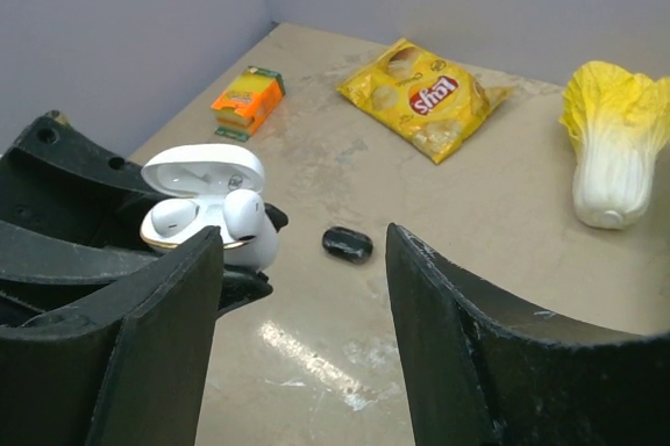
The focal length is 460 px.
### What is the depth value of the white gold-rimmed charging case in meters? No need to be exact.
0.18 metres.

